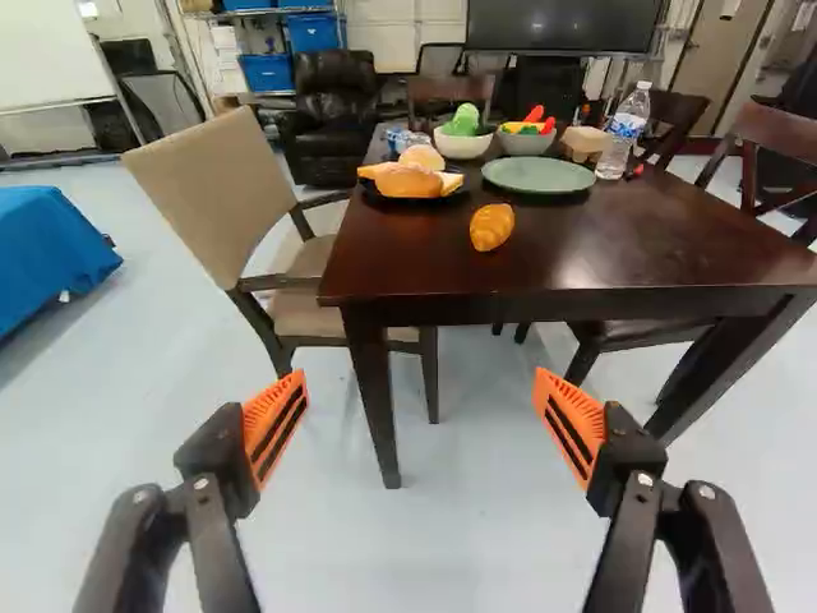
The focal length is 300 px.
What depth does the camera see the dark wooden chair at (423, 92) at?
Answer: 124.4 cm.
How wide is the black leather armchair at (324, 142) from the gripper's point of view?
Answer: 76.1 cm.
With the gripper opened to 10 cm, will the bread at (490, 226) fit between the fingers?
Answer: Yes.
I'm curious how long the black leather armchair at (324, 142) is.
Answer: 109.3 cm.
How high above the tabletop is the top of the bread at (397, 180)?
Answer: 5.9 cm.
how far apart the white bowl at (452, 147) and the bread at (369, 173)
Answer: 28.1 cm.
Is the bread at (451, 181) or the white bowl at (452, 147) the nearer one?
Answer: The bread.
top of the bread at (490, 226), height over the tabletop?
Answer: 4.1 cm.
